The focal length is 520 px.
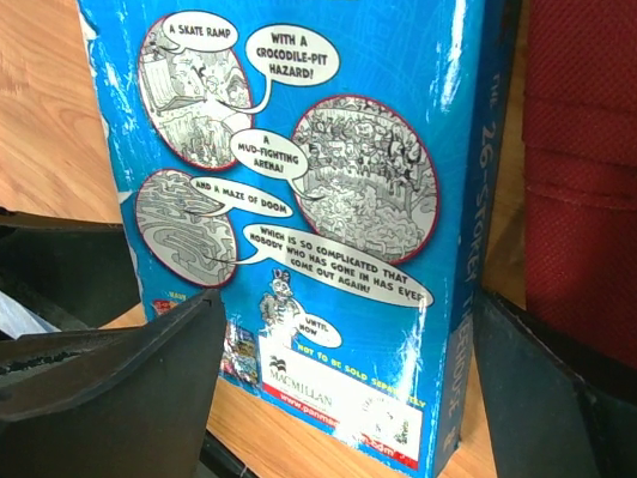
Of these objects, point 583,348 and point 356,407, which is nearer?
point 583,348

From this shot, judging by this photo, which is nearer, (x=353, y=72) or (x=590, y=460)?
(x=590, y=460)

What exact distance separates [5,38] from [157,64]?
188 mm

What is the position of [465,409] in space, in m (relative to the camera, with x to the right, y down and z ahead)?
(0.050, 0.058, 0.171)

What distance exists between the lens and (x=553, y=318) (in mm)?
114

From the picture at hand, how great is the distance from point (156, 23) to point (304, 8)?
0.054 meters

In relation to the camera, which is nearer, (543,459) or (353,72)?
(543,459)

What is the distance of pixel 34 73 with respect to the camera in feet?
0.929

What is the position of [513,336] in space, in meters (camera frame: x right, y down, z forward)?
(0.042, 0.021, 0.107)

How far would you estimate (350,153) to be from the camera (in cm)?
13.1

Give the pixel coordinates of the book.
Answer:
(299, 159)

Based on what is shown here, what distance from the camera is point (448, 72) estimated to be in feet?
0.350

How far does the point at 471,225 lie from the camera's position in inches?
4.85

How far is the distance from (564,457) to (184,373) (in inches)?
3.10

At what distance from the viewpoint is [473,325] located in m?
0.141

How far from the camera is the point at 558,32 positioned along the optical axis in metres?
0.092

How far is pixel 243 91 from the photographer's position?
0.471 feet

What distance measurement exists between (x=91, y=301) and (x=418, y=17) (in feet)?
0.617
